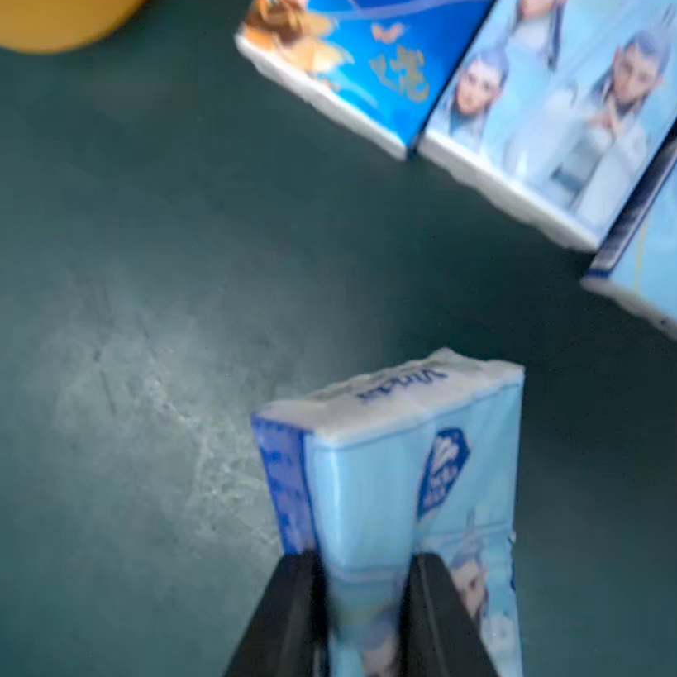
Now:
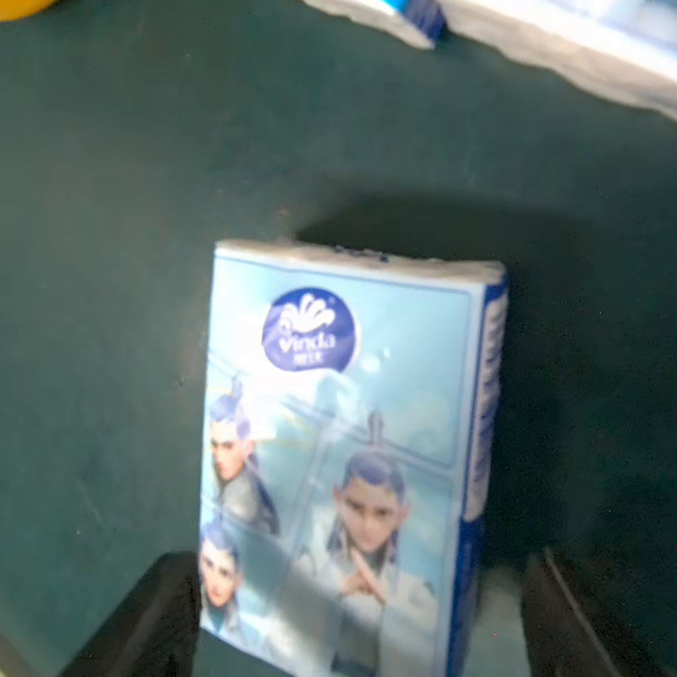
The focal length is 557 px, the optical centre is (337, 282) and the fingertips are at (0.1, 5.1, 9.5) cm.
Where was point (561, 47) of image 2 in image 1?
[498, 187]
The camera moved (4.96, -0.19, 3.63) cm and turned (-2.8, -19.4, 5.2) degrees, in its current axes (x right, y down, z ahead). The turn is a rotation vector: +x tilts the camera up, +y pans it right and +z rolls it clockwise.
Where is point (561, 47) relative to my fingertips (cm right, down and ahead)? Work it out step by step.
Match in image 1: (498, 187)
Lens distortion: small
With the camera's turn undone = (498, 187) rotated by (2.8, 19.4, -5.2) degrees = (724, 112)
Shift in x = 724 - 561 = 163 px
Pixels from centre = 724 - 337 = 387 px
Depth = (focal length * move right - pixels from centre * move ahead) / shift = (557 * 4.96 - 387 * 3.63) / 163 = (2762.72 - 1404.81) / 163 = 1357.91 / 163 = 8.3 cm
Right of the camera ~ 3.4 cm
Down from the camera ~ -3.3 cm
Offset = (right, down, depth) - fingertips = (3.4, -3.3, 8.3) - (0.1, 5.1, 9.5) = (3.3, -8.4, -1.2) cm
Between the fingers? no
